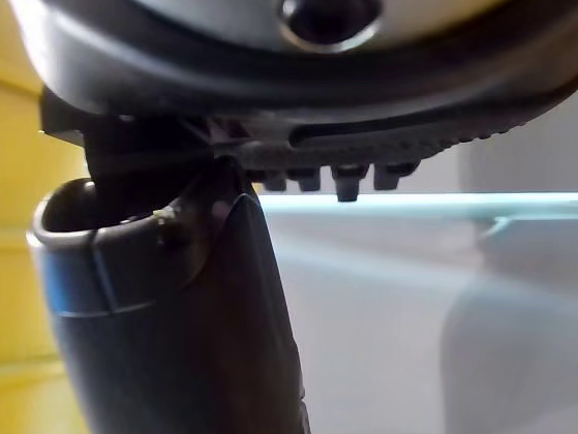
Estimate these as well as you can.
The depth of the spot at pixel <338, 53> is 0.043 m.
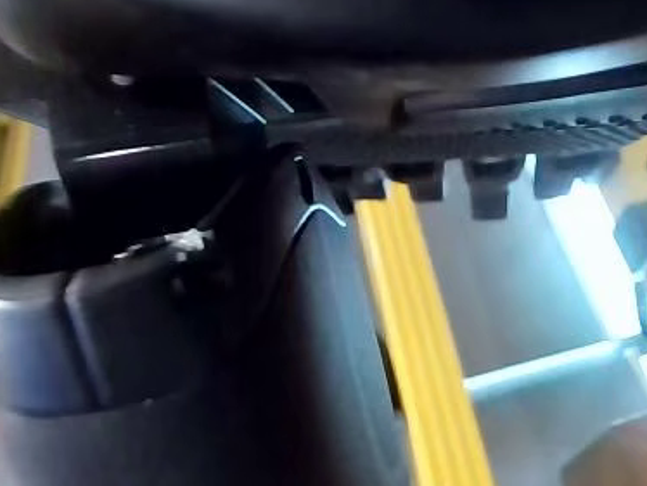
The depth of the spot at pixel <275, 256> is 0.063 m.
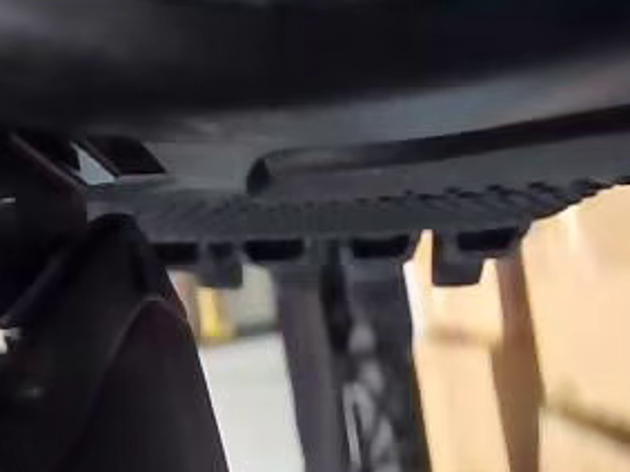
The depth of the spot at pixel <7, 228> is 0.060 m.
